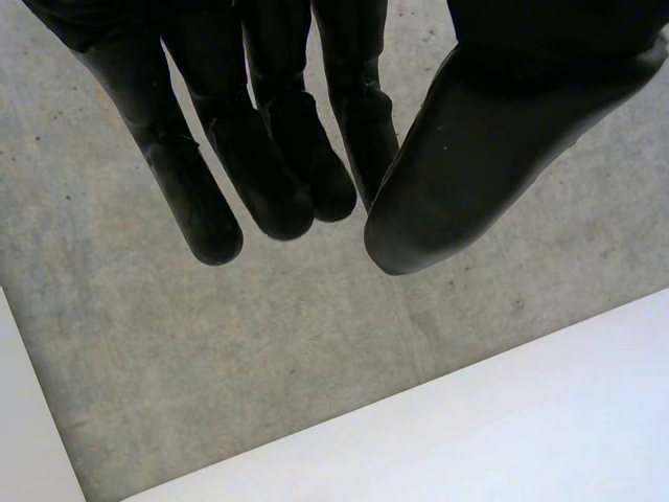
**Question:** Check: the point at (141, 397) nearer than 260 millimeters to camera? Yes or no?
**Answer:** No.

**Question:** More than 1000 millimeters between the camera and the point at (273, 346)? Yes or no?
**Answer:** No.

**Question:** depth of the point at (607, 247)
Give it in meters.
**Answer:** ~0.771 meters.

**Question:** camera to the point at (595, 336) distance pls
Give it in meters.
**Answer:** ~0.694 meters.

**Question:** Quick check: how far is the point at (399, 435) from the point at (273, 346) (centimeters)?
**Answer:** ~23.8 centimeters.

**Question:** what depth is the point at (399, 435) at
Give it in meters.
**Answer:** ~0.583 meters.

